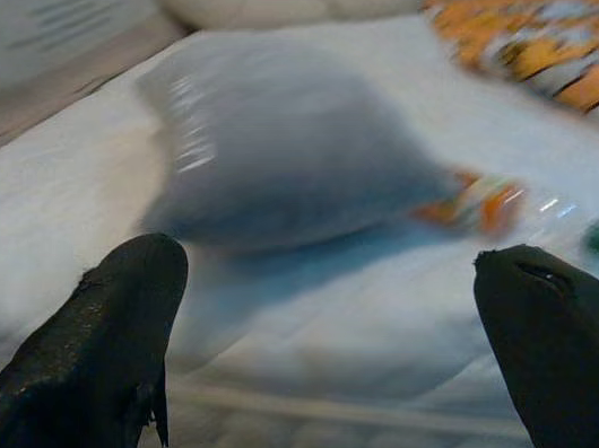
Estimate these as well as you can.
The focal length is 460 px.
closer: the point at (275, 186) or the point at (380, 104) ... the point at (275, 186)
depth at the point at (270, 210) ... 37.2 centimeters
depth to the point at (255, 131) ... 37.6 centimeters
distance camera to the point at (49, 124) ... 84.8 centimeters
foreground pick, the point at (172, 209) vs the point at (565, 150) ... the point at (172, 209)
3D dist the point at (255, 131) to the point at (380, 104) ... 12.4 centimeters
